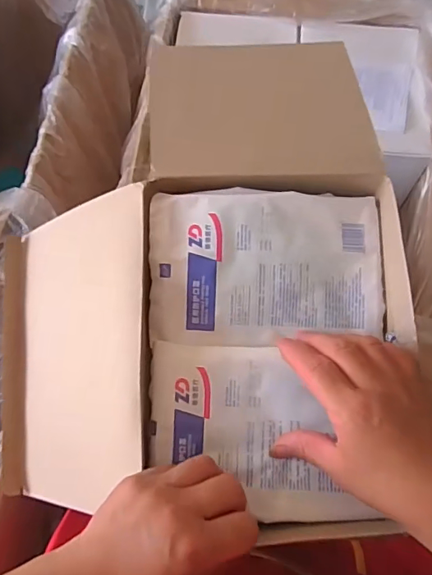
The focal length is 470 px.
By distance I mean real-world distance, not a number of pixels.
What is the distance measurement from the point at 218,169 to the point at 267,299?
114 mm

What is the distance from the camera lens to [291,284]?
1.246ft

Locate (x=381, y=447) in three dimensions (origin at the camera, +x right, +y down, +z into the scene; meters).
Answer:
(0.101, 0.099, 0.287)

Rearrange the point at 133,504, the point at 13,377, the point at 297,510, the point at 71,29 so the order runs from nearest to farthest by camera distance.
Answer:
the point at 133,504, the point at 297,510, the point at 13,377, the point at 71,29

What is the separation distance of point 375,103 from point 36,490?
2.173 ft

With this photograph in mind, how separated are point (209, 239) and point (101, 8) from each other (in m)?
0.63

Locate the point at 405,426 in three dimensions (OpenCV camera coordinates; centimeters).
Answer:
(11.7, 8.8, 29.3)

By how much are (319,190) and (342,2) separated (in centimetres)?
54.9

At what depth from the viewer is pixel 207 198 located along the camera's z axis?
385 millimetres

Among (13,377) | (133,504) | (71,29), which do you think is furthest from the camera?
(71,29)

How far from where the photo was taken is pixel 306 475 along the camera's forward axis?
35.1cm

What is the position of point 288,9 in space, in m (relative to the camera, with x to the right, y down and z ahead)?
(0.115, -0.441, 0.782)

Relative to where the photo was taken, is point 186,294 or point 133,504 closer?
point 133,504

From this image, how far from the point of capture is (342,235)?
1.277 feet

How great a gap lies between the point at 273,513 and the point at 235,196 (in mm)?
245

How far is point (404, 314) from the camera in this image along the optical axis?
0.36m

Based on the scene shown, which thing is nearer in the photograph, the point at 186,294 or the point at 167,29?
the point at 186,294

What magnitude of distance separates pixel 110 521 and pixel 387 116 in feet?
2.13

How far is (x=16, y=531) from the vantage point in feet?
1.50

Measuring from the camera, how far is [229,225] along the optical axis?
381 millimetres

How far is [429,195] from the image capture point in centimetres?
67.4

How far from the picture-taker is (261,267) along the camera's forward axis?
1.241ft

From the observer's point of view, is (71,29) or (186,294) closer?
(186,294)
